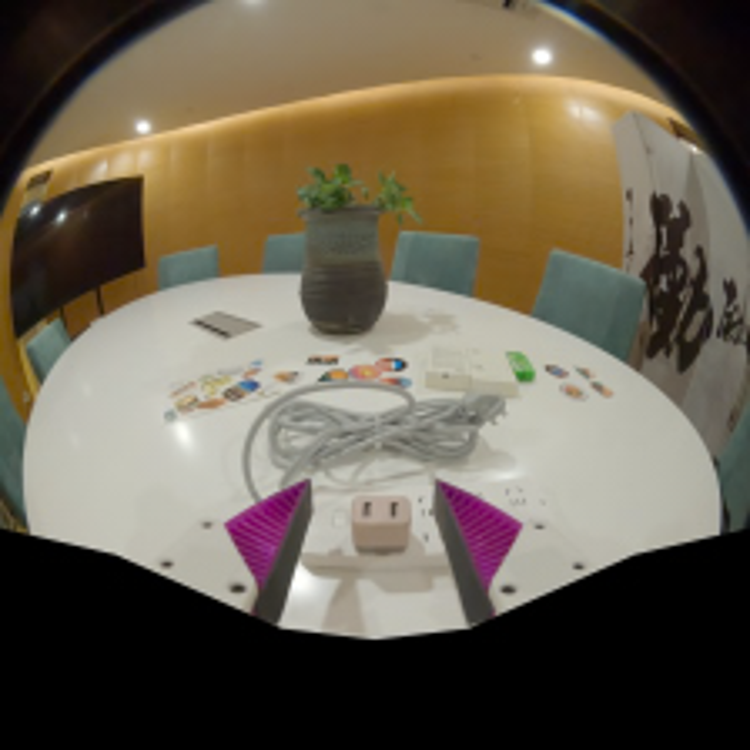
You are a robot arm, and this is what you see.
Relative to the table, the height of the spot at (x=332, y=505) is 2.9 cm.
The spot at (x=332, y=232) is 22.7 cm above the table.
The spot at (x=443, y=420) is 5.0 cm above the table.
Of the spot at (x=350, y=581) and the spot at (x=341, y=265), the spot at (x=341, y=265) is higher.
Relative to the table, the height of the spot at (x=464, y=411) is 6.0 cm.
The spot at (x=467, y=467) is 0.0 cm above the table.
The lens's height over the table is 23.8 cm.
